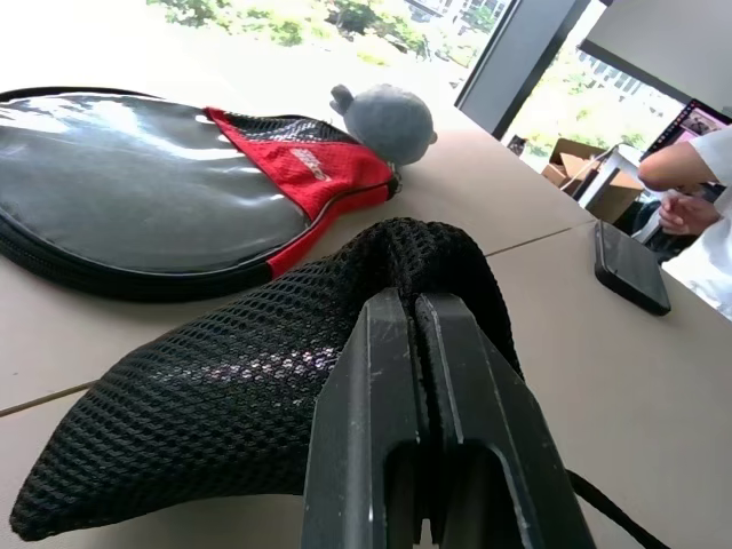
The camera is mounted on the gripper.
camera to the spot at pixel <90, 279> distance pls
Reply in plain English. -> Relative to the camera, the spot at pixel <90, 279> sits at a depth of 19.4 centimeters.
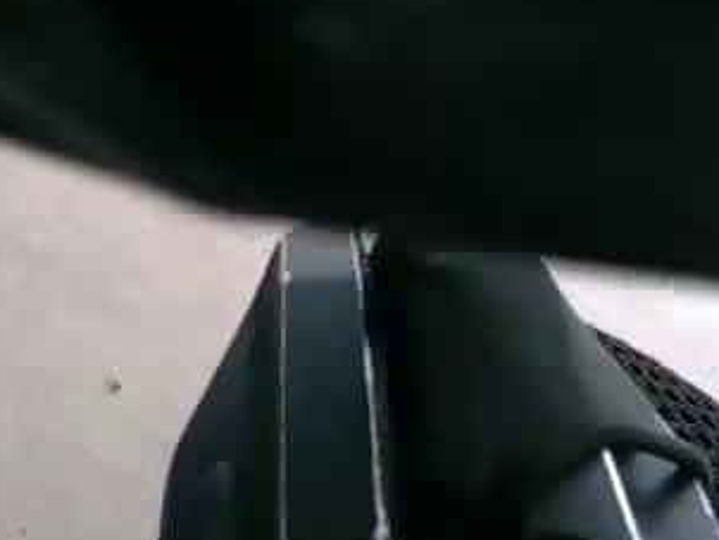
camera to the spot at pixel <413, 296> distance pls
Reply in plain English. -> Relative to the camera, the spot at pixel <413, 296> sits at a depth of 7.1 centimeters.
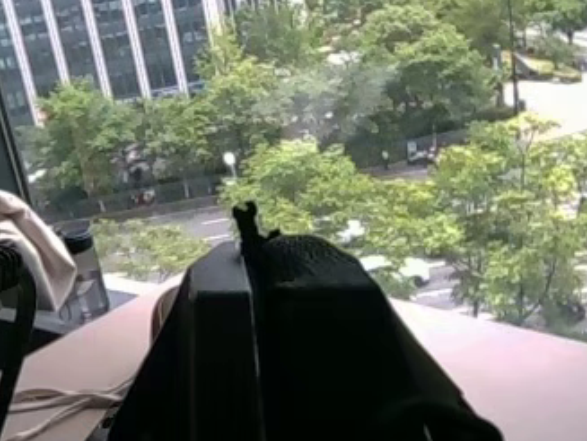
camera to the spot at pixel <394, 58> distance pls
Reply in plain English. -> Relative to the camera, the spot at pixel <394, 58> sits at a depth of 95.3 centimeters.
